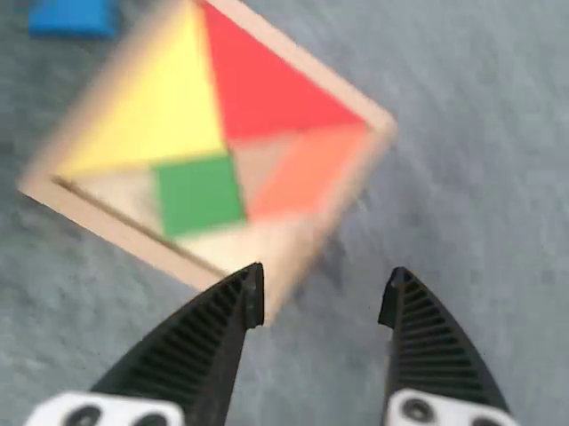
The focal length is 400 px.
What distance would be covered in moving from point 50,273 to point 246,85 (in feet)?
0.380

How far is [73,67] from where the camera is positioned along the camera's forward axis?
17.0cm

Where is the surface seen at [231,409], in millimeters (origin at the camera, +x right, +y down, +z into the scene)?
(-23, 93, 187)

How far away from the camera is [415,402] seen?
0.244 ft

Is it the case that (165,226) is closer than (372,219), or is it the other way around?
(165,226)

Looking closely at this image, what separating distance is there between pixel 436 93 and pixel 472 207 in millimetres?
63

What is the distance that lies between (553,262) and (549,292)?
17 millimetres

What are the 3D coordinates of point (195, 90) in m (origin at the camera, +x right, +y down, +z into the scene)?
(-0.037, -0.051, 0.177)

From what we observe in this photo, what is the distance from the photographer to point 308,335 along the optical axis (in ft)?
0.642

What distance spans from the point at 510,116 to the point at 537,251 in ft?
0.250

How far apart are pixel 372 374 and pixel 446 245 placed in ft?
0.250

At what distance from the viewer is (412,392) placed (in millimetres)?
76

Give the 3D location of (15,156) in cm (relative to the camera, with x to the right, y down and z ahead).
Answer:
(-10.8, -2.1, 16.5)

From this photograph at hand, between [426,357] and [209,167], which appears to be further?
[209,167]

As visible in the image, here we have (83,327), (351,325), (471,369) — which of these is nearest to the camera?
(471,369)

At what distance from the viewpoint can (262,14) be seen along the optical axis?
190 millimetres

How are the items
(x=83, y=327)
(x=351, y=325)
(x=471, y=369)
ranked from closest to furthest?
(x=471, y=369) < (x=83, y=327) < (x=351, y=325)

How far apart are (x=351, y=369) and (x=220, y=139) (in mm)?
128

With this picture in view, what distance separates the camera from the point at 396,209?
8.12 inches

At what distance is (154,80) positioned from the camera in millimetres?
172

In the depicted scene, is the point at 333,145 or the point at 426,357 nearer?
the point at 426,357

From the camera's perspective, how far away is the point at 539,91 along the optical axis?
22.3 centimetres

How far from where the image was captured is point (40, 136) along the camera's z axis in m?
0.168
